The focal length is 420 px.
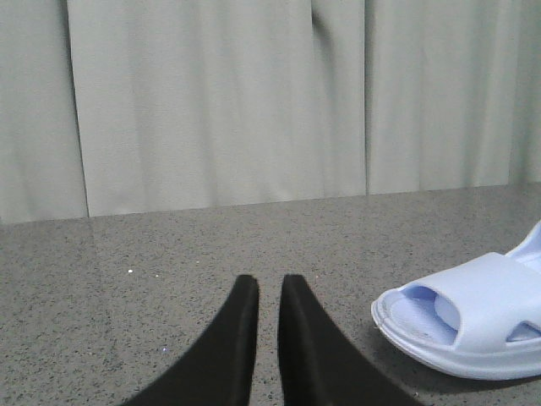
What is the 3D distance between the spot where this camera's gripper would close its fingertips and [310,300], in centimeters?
2.3

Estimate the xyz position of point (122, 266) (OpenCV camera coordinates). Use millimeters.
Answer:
(-167, 91, 472)

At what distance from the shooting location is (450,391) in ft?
0.93

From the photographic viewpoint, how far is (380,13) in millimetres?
618

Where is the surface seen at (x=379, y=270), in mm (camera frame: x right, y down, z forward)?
(116, 90, 445)

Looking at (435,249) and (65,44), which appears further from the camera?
(65,44)

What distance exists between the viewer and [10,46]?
54.4 centimetres

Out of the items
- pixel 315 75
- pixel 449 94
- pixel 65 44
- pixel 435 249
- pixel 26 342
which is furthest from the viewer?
pixel 449 94

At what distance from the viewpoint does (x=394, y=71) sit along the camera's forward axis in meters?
0.64

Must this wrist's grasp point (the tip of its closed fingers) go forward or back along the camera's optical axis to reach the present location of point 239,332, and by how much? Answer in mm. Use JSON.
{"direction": "back", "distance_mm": 34}

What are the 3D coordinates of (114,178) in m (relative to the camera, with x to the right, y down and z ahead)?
(-0.231, -0.011, 0.618)

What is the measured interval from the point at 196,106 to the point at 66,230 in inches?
9.95

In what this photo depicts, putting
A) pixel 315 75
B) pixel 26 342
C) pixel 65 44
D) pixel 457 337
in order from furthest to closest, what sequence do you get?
pixel 315 75 > pixel 65 44 > pixel 26 342 > pixel 457 337

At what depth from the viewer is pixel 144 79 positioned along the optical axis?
22.95 inches

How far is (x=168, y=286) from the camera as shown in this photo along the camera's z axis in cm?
42.6

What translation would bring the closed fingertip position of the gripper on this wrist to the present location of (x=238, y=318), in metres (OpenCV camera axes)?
(-0.006, -0.005, -0.029)

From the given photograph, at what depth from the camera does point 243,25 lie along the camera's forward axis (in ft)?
2.02

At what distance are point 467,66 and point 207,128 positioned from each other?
1.431 ft

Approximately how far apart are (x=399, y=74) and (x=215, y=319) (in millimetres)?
630

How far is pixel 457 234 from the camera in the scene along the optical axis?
529 mm

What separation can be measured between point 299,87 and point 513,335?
0.44 meters

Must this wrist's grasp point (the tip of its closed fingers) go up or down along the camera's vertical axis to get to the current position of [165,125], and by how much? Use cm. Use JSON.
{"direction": "up", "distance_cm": 12.1}

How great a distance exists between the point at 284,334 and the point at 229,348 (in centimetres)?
2.6

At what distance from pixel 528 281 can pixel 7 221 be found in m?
0.65

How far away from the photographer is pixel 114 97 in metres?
0.58

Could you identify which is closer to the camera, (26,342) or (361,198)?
(26,342)

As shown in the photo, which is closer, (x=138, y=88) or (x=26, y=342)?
(x=26, y=342)
